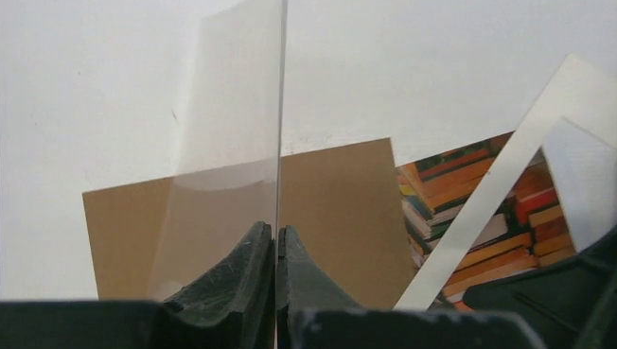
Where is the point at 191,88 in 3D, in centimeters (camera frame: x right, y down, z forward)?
(-11.4, -8.3, 39.4)

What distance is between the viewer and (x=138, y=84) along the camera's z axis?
399 millimetres

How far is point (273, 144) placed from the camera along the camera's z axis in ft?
1.267

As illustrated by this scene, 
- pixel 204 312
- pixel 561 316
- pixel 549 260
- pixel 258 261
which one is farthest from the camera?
pixel 549 260

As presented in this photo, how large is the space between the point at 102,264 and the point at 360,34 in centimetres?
33.3

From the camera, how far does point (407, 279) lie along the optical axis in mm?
372

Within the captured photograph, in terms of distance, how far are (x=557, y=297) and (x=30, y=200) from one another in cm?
46.2

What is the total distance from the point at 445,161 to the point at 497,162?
0.045 m

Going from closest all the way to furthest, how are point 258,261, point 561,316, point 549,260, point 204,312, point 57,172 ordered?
point 204,312 → point 258,261 → point 561,316 → point 549,260 → point 57,172

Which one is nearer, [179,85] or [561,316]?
[561,316]

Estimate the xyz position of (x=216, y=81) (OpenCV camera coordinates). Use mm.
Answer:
(-89, -89, 393)

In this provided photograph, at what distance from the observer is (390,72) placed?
0.381 meters

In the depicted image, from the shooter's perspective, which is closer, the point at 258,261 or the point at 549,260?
the point at 258,261

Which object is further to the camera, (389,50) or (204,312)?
(389,50)

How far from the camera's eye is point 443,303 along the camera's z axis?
1.213 ft

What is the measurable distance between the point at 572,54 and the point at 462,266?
21.0cm

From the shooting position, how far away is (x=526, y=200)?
0.368m

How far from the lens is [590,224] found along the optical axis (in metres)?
0.363

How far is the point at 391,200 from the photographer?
37.6 centimetres

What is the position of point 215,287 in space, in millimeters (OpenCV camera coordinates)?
(-20, 24, 85)

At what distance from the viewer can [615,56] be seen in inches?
14.45

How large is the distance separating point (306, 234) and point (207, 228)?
94mm

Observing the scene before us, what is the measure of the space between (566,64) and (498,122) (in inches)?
3.02
